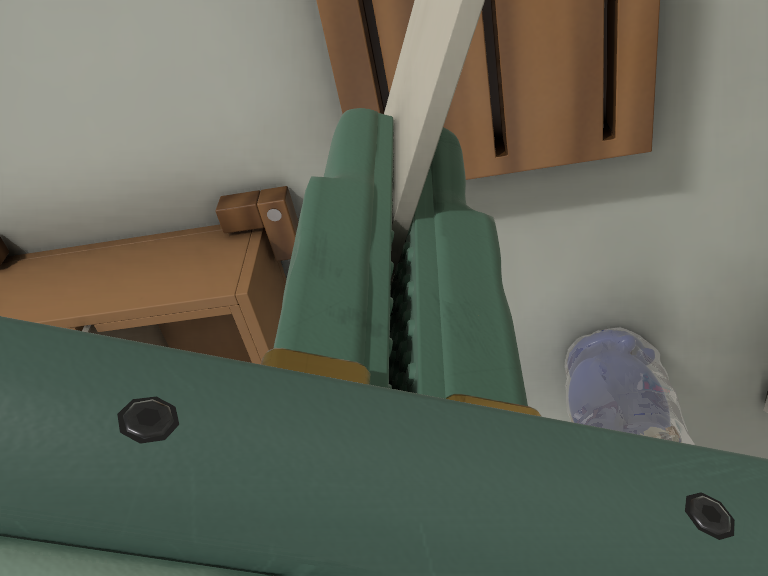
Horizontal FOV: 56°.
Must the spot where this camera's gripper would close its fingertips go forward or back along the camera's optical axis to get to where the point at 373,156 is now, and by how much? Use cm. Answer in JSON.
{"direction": "back", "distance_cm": 2.2}

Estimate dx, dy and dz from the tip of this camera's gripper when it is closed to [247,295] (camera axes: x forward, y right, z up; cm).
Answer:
(12.6, -5.3, -2.9)

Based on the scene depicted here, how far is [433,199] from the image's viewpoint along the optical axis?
123 mm

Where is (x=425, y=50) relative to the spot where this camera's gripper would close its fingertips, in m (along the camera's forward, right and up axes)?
(-0.031, 0.005, 0.013)

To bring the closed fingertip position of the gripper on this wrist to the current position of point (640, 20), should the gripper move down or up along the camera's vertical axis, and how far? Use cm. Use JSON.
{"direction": "up", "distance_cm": 6.3}

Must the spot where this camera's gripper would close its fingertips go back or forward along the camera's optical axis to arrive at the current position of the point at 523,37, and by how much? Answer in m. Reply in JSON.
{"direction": "forward", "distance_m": 0.098}

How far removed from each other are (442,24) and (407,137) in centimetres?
2.0

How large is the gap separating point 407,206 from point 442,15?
2.9cm

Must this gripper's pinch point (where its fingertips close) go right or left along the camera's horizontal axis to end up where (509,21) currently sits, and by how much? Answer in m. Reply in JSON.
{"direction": "right", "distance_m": 0.041}

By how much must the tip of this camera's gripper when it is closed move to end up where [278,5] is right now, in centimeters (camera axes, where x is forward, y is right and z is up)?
(11.1, -3.9, 7.5)

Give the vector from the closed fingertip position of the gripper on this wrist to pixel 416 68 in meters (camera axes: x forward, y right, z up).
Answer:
(-0.024, 0.004, 0.012)

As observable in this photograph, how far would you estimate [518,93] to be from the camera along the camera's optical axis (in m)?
0.260

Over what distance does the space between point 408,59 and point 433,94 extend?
0.043m

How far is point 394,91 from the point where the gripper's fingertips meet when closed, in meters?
0.017

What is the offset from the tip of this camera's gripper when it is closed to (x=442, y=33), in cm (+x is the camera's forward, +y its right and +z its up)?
(-4.5, 0.7, 1.0)

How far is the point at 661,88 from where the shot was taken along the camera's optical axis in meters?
0.280

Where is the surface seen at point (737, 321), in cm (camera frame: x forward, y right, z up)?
(35.3, 17.2, -1.6)

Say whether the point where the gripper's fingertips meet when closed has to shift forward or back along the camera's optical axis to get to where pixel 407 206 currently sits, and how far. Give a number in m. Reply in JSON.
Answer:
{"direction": "back", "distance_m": 0.035}

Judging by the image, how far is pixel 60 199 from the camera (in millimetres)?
313

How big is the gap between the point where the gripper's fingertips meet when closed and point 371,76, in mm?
117
